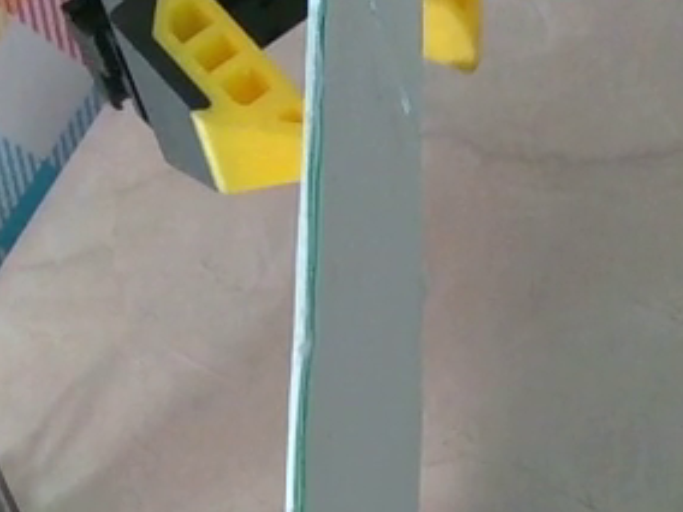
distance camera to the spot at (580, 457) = 37.7 cm
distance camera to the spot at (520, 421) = 40.0 cm
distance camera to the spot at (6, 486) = 62.9 cm
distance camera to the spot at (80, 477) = 58.0 cm
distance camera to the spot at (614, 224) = 41.4 cm
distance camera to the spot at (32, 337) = 68.6 cm
